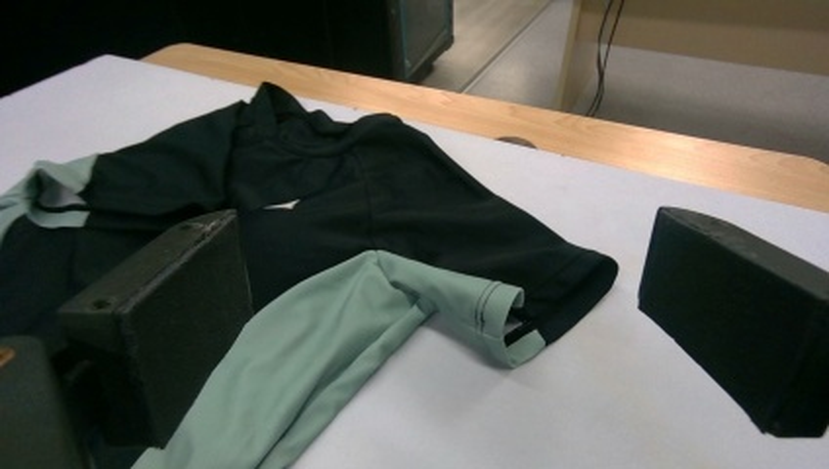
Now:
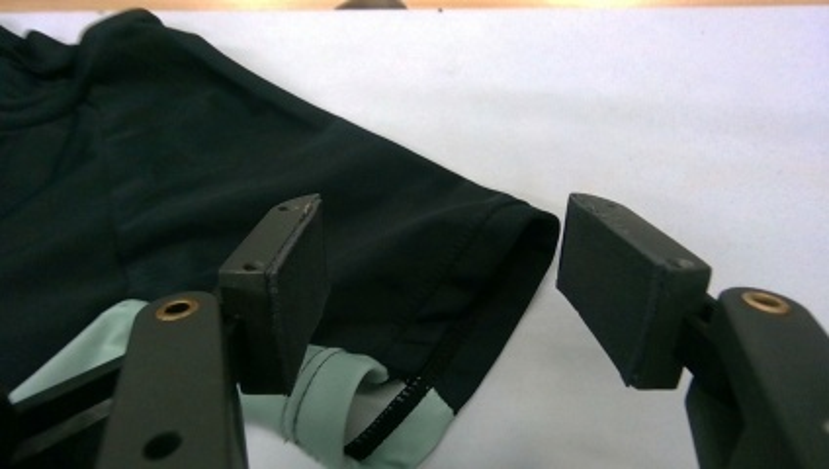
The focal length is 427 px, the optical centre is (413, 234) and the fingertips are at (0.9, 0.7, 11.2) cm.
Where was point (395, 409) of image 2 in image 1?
[515, 333]
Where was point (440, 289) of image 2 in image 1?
[549, 283]
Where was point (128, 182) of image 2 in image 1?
[378, 196]
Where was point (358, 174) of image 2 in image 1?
[507, 224]
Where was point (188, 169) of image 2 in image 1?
[410, 198]
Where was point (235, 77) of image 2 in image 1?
[444, 161]
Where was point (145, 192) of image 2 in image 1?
[388, 203]
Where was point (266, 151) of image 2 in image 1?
[454, 202]
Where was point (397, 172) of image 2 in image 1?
[530, 228]
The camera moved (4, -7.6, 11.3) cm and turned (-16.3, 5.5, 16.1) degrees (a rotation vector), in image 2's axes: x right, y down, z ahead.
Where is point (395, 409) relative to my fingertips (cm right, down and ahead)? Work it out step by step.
Match in image 1: (515, 333)
Lens distortion: small
With the camera's turn undone = (515, 333) rotated by (16.3, -5.5, -16.1) degrees = (477, 185)
Disparity in y = 185 - 409 = -224 px
Pixels from centre = 185 - 234 = -49 px
Depth = (focal length · move down - pixels from centre · move ahead) / disparity = (427 · (-7.6) - (-49) · 11.3) / (-224) = (-3245.2 - (-553.7)) / (-224) = -2691.5 / (-224) = 12.0 cm
Right of the camera = (x - centre x) · depth / focal length = (395 - 413) · 12.0 / 427 = -0.5 cm
Down from the camera = (y - centre y) · depth / focal length = (409 - 234) · 12.0 / 427 = 4.9 cm
From the fingertips = (right, down, depth) - fingertips = (-0.5, 4.9, 12.0) - (0.9, 0.7, 11.2) = (-1.4, 4.2, 0.8) cm
Between the fingers? no
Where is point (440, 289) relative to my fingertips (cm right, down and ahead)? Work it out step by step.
Match in image 1: (549, 283)
Lens distortion: small
With the camera's turn undone = (549, 283) rotated by (16.3, -5.5, -16.1) degrees = (499, 128)
Disparity in y = 128 - 289 = -161 px
Pixels from centre = 128 - 234 = -106 px
Depth = (focal length · move down - pixels from centre · move ahead) / disparity = (427 · (-7.6) - (-106) · 11.3) / (-161) = (-3245.2 - (-1197.8)) / (-161) = -2047.4 / (-161) = 12.7 cm
Right of the camera = (x - centre x) · depth / focal length = (440 - 413) · 12.7 / 427 = 0.8 cm
Down from the camera = (y - centre y) · depth / focal length = (289 - 234) · 12.7 / 427 = 1.6 cm
From the fingertips = (right, down, depth) - fingertips = (0.8, 1.6, 12.7) - (0.9, 0.7, 11.2) = (-0.1, 0.9, 1.5) cm
Between the fingers? maybe
